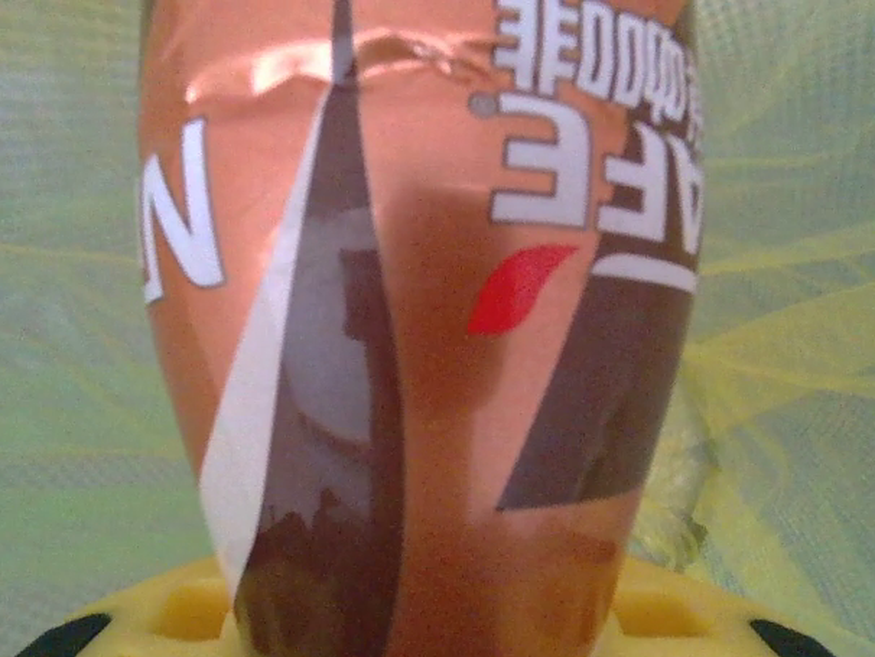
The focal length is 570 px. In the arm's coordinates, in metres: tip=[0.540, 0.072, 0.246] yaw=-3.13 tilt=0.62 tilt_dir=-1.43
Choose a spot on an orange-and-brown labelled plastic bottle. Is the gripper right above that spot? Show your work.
Orange-and-brown labelled plastic bottle: at (422, 289)
Spot straight below the gripper: (429, 554)
Gap right in the image ~ 0.004 m
Gap up in the image ~ 0.030 m
Image right, in the arm's axes = (cos(yaw), sin(yaw)) = (cos(-3.13), sin(-3.13)) = (-1.000, -0.012)
Image up, in the arm's axes = (-sin(yaw), cos(yaw)) = (0.012, -1.000)
Move = gap right * image right + gap up * image up = 0.004 * (-1.000, -0.012) + 0.030 * (0.012, -1.000) = (-0.004, -0.030) m
Goal = tip + move = (0.540, 0.072) + (-0.004, -0.030) = (0.536, 0.042) m
Distance to move = sqrt((-0.004)**2 + (-0.030)**2) = 0.030 m
Lined up (within 0.02 m)? 0.030 >= 0.02, so no
